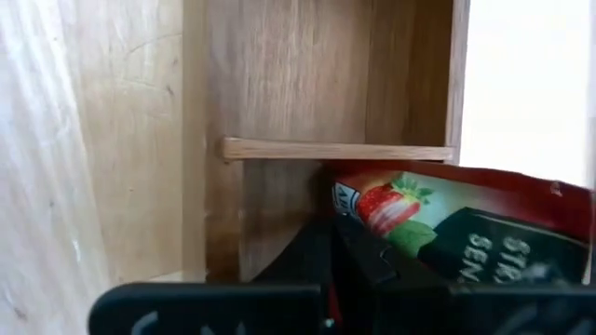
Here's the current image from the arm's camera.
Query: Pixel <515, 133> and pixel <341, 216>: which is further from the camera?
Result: pixel <515, 133>
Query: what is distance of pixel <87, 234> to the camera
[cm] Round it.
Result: 9 cm
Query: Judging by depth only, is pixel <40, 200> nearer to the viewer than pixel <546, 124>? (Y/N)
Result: Y
